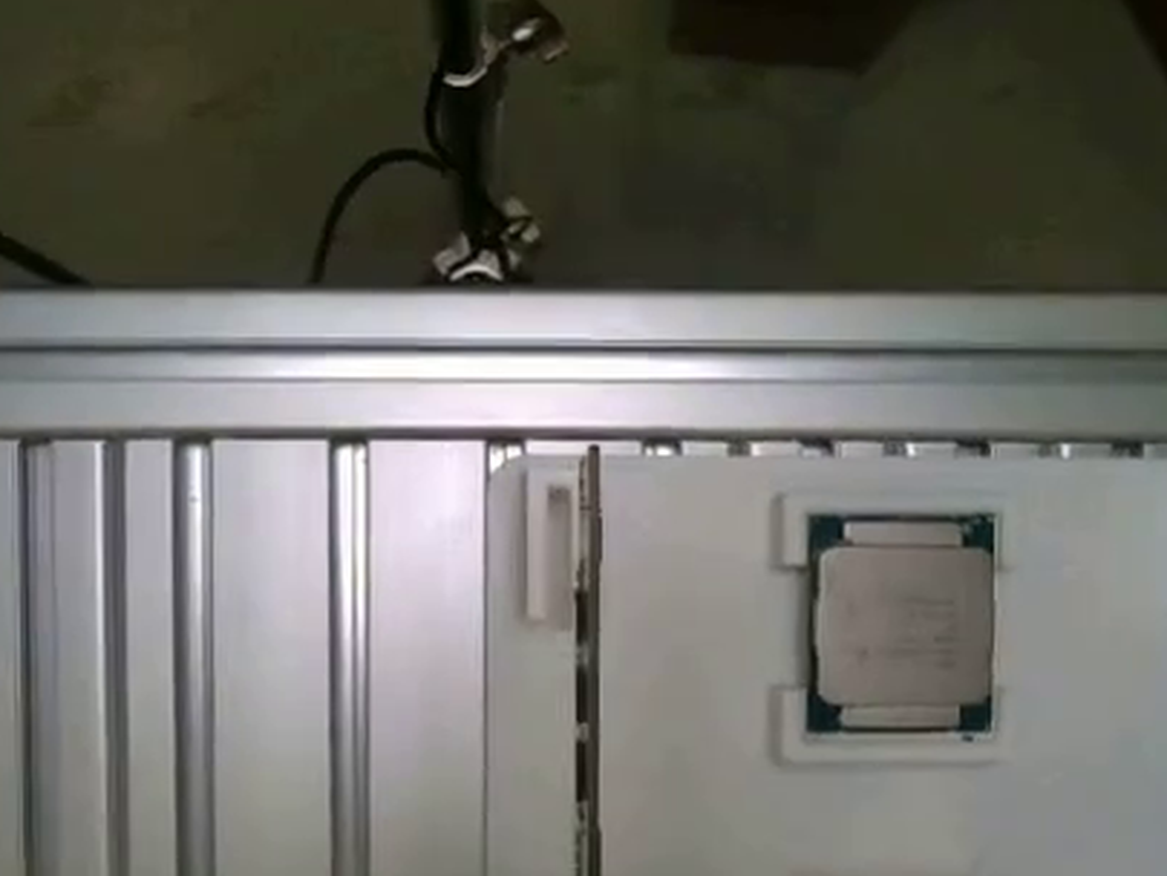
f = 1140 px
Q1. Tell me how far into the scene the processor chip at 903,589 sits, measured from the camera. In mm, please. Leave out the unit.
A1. 269

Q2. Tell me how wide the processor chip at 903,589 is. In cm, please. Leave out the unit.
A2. 4.3

